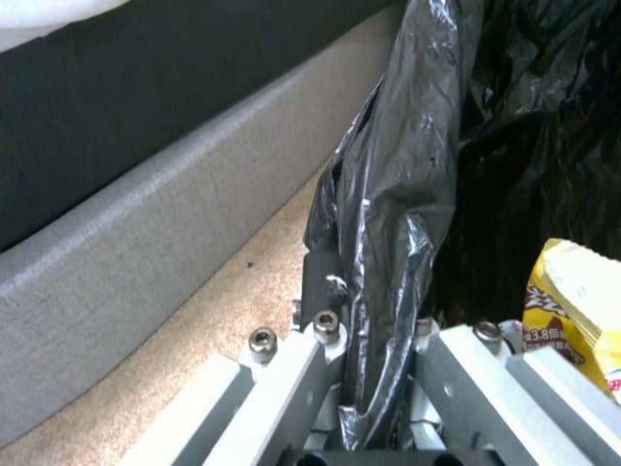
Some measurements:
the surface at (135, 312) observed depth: 42.6 cm
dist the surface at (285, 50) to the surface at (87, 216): 29.0 cm
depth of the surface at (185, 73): 35.5 cm
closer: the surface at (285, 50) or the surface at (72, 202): the surface at (72, 202)
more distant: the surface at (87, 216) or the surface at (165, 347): the surface at (165, 347)
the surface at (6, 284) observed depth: 30.4 cm
